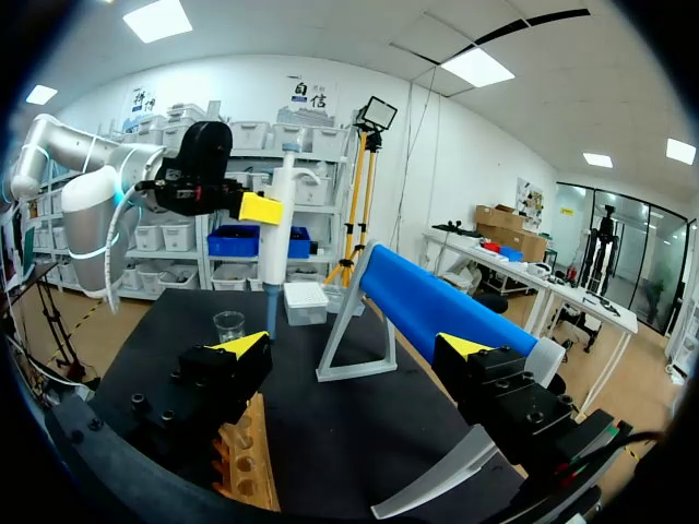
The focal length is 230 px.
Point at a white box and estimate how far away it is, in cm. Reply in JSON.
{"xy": [304, 297], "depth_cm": 58.3}
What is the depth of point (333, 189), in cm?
219.4
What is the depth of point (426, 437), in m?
0.27
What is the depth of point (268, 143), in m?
1.68
